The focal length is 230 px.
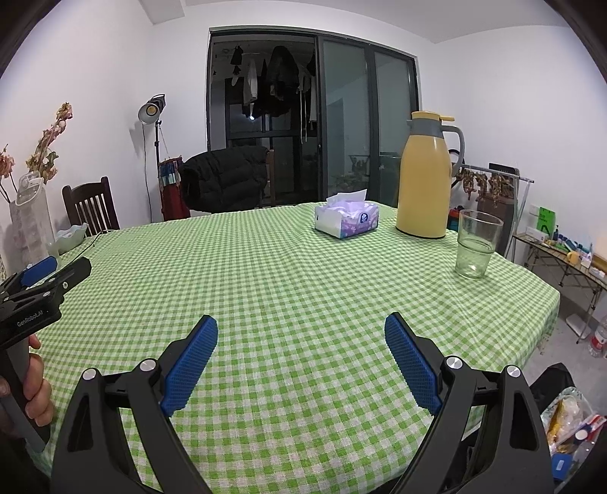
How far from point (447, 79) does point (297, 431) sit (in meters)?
3.327

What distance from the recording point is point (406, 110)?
6.976 ft

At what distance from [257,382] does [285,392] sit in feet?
0.091

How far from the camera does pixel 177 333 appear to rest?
0.768ft

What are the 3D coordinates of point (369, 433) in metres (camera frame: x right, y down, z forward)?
(0.050, 0.134, 0.129)

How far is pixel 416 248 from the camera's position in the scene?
1.464ft

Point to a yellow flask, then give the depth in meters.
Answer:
[424,178], 0.459 meters

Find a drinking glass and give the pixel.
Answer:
(477, 243)

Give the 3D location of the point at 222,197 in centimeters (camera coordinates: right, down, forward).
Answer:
(-39.4, -26.9, 109.1)

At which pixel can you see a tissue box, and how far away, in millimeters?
[346, 218], 479 millimeters

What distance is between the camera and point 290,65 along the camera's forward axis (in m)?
2.198

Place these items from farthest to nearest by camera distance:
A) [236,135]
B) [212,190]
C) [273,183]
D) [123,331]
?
[236,135] → [273,183] → [212,190] → [123,331]

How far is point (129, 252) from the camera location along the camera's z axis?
18.43 inches

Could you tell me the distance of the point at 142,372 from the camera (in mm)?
62

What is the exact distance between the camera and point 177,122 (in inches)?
59.16

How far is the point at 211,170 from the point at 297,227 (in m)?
0.751

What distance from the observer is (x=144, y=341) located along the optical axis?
213 mm

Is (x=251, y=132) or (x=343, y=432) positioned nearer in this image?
(x=343, y=432)

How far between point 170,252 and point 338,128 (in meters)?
2.090

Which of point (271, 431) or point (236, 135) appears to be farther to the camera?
point (236, 135)
